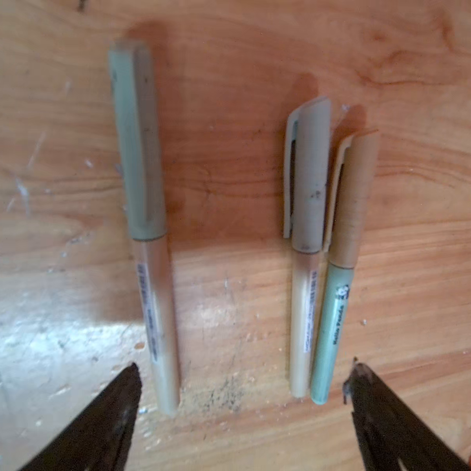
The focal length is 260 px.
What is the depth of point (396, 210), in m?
0.139
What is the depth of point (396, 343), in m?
0.169
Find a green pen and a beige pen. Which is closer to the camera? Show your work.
Green pen: at (360, 146), depth ≈ 11.0 cm
Beige pen: at (132, 75), depth ≈ 8.1 cm
Compare the depths: 8.1 < 11.0
Closer to the camera: beige pen
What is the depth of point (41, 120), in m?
0.084
